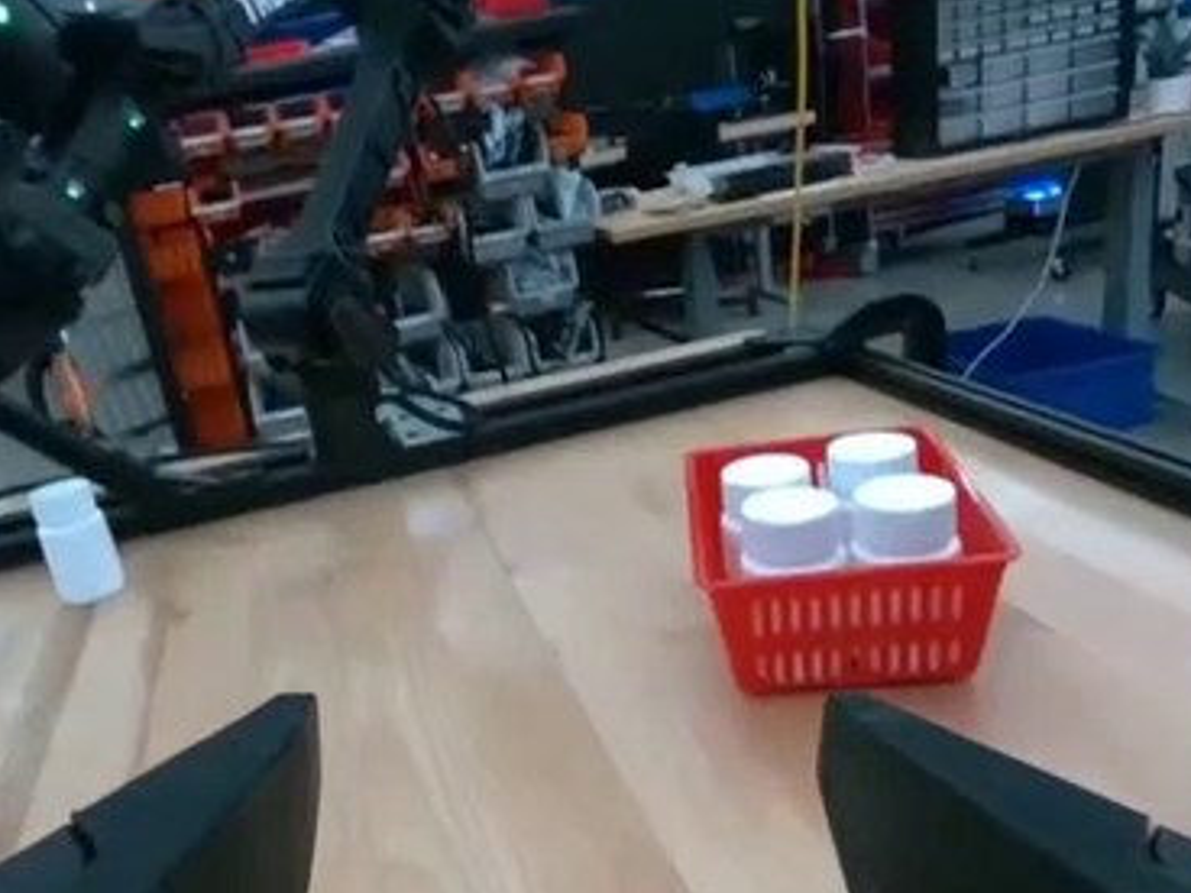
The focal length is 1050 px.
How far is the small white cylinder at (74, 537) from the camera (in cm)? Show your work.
True size ≈ 7.4 cm
Edge pixels: (55, 484), (98, 600)
Size in pixels = √((98 - 55)² + (600 - 484)²) = 124 px
Depth = focal length × true size / size in pixels = 1050 × 7.4 / 124 = 62.7 cm
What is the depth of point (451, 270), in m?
2.303
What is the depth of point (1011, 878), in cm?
7.4
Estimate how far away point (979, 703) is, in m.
0.384
